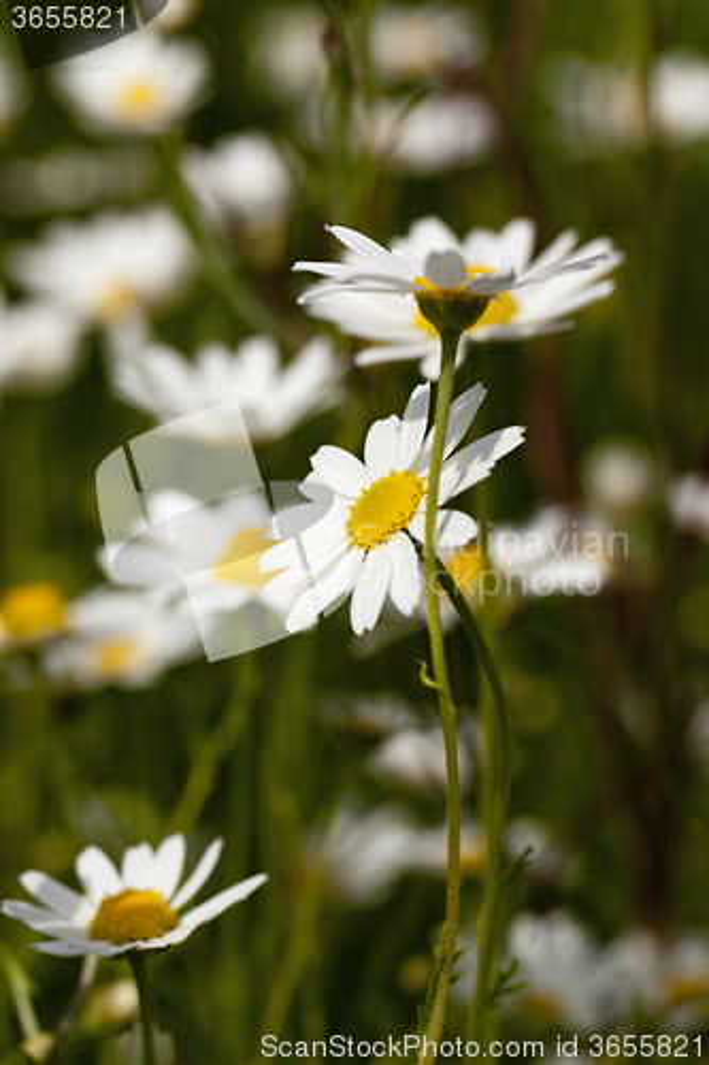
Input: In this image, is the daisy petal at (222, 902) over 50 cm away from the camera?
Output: Nope
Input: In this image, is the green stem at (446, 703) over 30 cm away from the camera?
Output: Nope
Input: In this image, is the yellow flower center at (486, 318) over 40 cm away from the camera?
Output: Nope
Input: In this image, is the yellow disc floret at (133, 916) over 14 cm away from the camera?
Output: Yep
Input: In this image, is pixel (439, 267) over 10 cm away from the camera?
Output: Yep
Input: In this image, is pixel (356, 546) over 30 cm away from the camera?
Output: Nope
